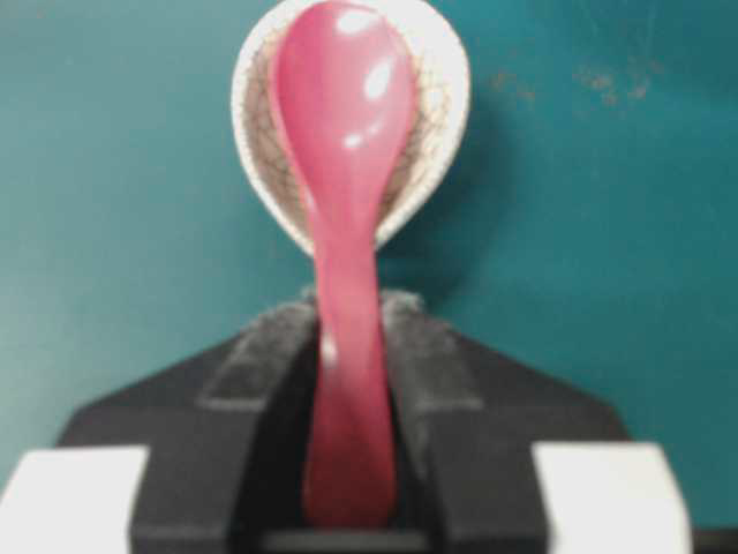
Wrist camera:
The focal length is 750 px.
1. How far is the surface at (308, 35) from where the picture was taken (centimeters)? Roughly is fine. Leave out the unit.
20
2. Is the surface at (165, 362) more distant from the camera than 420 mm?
No
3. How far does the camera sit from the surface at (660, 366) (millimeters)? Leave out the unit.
191
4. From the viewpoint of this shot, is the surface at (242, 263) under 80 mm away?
No
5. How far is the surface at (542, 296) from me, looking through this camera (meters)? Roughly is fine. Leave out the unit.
0.20
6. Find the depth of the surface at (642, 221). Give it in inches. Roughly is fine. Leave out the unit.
8
